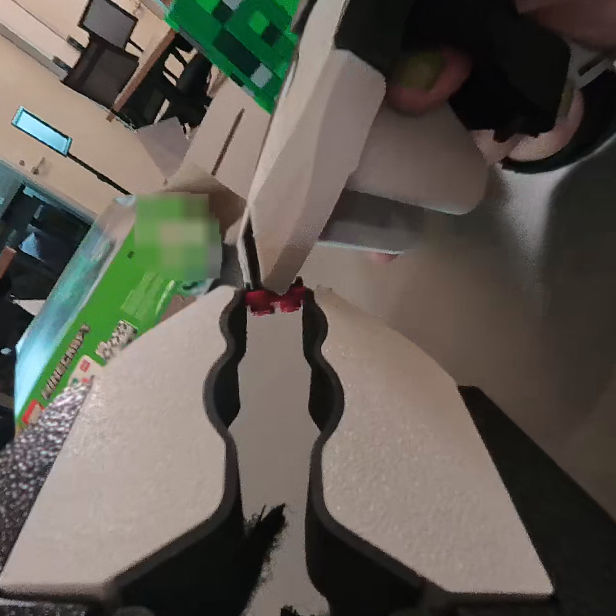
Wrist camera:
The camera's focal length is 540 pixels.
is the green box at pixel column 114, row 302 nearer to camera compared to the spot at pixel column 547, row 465 No.
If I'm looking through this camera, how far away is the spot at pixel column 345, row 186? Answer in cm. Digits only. 13.4
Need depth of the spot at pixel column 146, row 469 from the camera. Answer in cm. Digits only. 7.6
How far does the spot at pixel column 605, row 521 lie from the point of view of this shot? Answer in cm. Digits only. 7.4
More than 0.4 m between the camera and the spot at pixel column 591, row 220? No.
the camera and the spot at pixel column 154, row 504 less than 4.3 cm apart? No.
